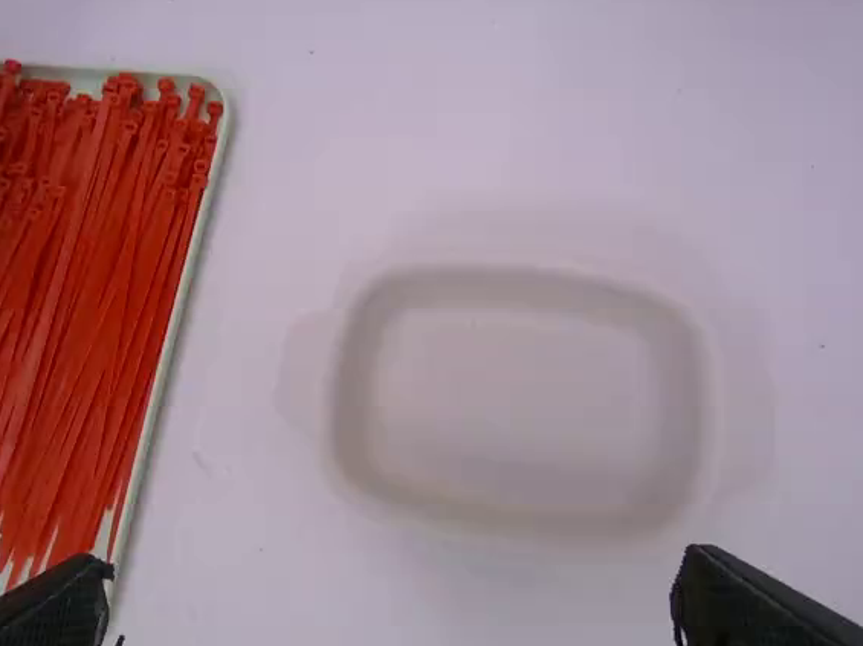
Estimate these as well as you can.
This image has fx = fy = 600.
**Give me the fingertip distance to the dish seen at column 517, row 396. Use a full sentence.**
Measured at the fingertips, my distance to the dish seen at column 517, row 396 is 24.7 centimeters.

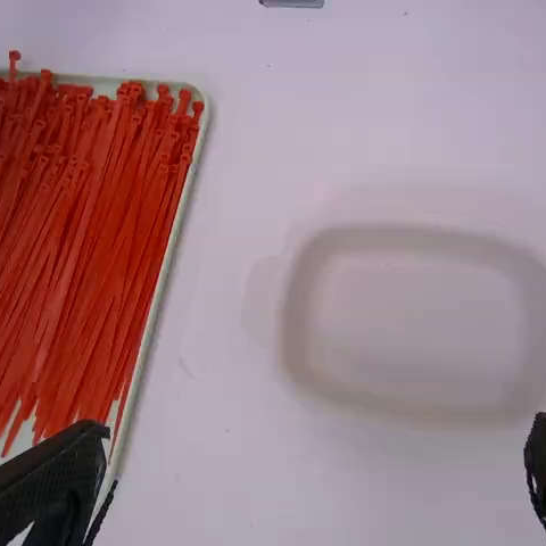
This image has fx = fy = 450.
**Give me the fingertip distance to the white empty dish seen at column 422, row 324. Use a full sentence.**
Measured at the fingertips, my distance to the white empty dish seen at column 422, row 324 is 24.9 centimeters.

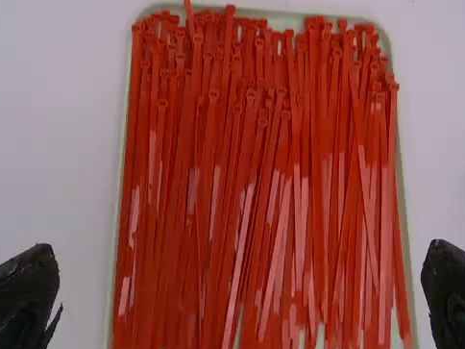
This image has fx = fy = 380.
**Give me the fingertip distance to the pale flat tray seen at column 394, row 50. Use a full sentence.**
Measured at the fingertips, my distance to the pale flat tray seen at column 394, row 50 is 36.8 centimeters.

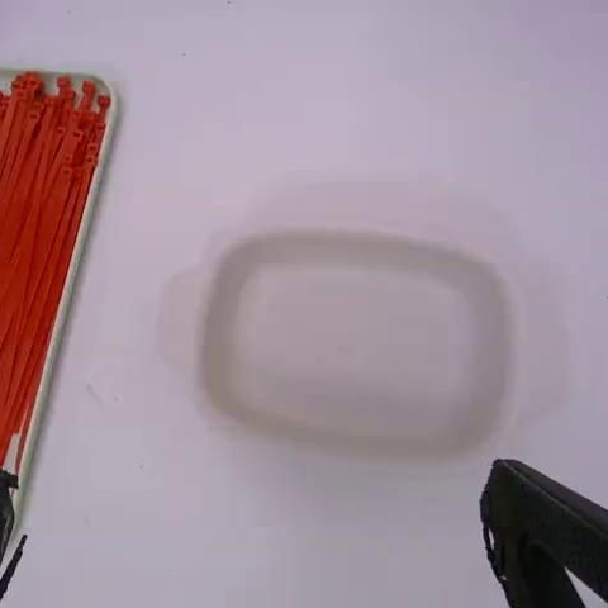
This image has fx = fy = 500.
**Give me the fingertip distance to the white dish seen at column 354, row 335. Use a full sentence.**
Measured at the fingertips, my distance to the white dish seen at column 354, row 335 is 24.8 centimeters.

